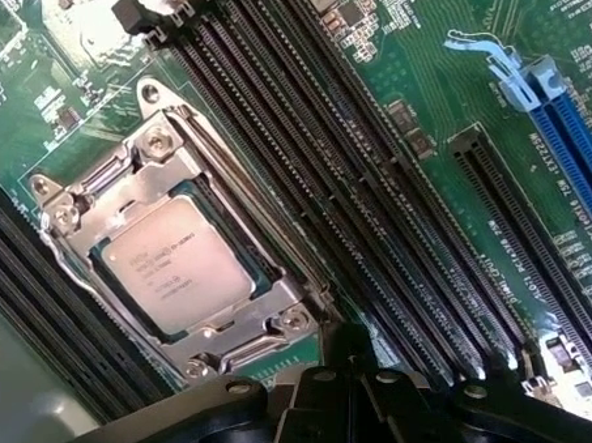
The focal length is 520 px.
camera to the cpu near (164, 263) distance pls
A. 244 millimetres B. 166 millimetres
B.
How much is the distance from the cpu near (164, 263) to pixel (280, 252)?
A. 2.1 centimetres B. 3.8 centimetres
B.
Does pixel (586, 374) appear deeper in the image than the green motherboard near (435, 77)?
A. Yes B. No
A.
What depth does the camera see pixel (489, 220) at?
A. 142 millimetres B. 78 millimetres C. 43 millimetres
A.
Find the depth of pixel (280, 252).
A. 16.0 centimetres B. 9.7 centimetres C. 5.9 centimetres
A.
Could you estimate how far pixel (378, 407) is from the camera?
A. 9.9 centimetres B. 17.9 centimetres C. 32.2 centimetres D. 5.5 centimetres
A.
